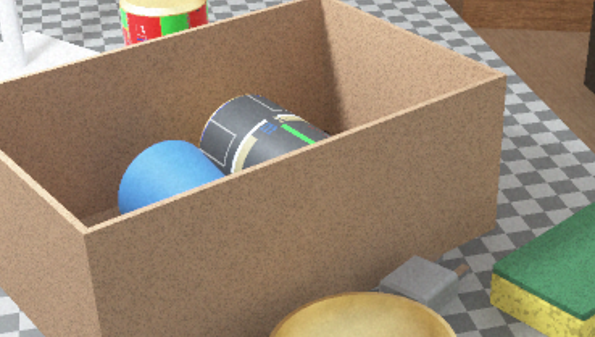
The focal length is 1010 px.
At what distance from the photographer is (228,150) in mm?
712

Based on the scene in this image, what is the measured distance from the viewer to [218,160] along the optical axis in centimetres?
72.1

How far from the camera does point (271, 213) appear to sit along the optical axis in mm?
580

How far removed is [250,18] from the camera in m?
0.766

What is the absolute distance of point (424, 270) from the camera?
2.109 ft

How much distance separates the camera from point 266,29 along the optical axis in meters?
0.779

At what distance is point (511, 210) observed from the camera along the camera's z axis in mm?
738

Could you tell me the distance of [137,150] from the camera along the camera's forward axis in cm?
75.1
